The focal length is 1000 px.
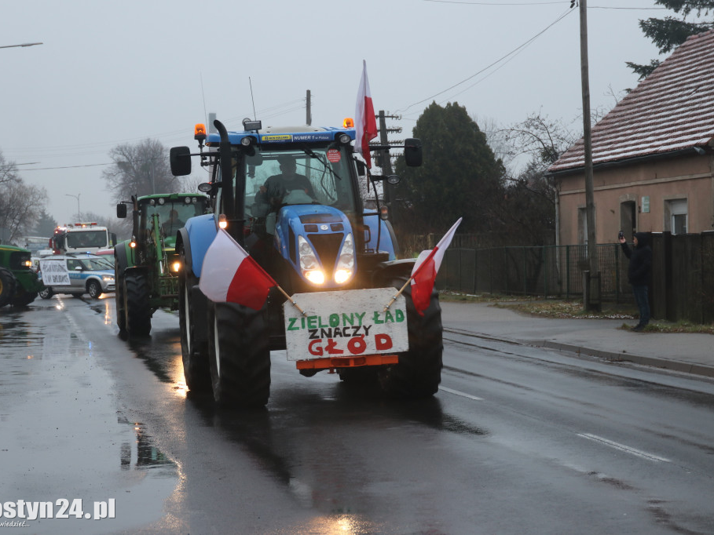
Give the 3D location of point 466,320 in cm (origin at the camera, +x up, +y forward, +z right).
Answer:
(-120, 2277, 248)

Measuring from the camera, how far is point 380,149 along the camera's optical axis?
11474 mm

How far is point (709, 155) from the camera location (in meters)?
23.7

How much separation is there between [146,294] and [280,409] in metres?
10.2

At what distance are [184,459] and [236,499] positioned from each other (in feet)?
4.80

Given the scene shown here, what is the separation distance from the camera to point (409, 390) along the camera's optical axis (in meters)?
10.6

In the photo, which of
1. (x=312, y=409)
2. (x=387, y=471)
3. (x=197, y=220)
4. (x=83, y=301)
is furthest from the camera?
(x=83, y=301)

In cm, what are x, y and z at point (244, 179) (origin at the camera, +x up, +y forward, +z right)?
(98, 1111, -124)

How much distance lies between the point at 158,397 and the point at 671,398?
5726mm

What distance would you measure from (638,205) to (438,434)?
64.4 feet

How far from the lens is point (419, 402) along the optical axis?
1058 centimetres

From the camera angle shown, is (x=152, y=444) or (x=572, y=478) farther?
(x=152, y=444)

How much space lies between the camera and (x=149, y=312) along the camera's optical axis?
2006 cm

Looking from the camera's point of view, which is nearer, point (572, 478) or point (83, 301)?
point (572, 478)

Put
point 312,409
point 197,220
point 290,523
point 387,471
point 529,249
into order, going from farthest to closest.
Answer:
point 529,249, point 197,220, point 312,409, point 387,471, point 290,523

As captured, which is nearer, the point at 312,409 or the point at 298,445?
the point at 298,445

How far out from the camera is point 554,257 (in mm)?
28395

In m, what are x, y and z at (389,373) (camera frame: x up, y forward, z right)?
(-1.13, 10.71, 0.34)

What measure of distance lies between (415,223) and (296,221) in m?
39.0

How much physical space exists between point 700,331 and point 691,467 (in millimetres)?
10832

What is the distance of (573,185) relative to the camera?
30.3m

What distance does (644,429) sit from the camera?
886 centimetres

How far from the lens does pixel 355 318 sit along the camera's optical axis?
960 cm
